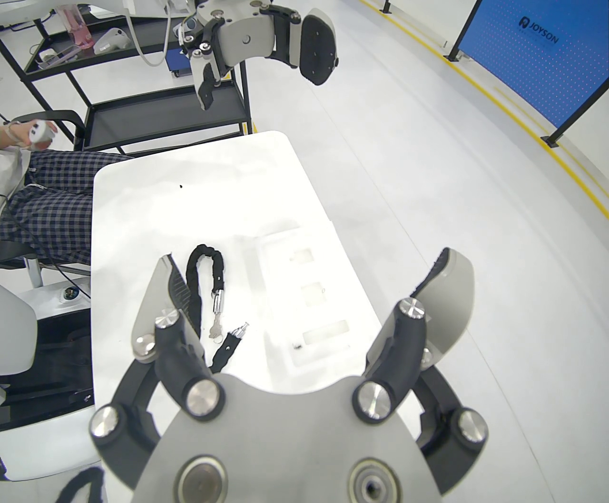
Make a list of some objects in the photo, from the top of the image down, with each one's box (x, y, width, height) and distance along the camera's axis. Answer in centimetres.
- pink liquid bottle: [55, 5, 40, 45], 70.5 cm
- black utility cart: [0, 16, 253, 137], 103.0 cm
- silver key: [209, 312, 14, 28], 48.4 cm

